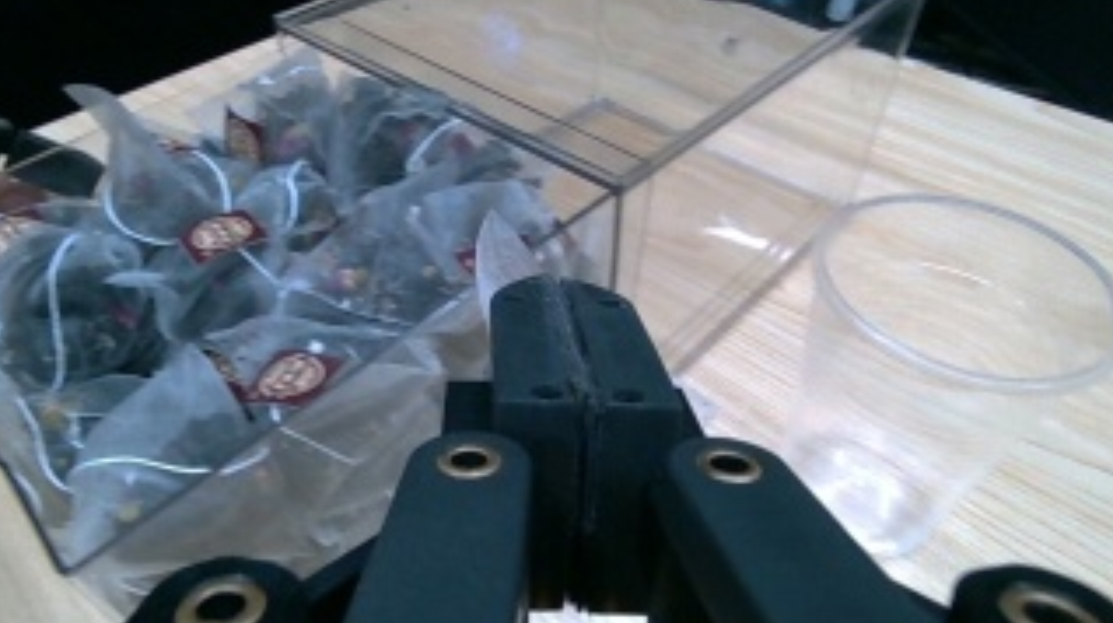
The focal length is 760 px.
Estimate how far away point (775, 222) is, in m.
0.29
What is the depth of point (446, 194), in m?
0.20
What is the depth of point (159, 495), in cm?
16.0
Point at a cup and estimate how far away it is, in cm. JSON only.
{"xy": [971, 313], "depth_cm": 21.7}
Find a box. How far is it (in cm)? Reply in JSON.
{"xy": [649, 43], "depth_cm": 38.5}
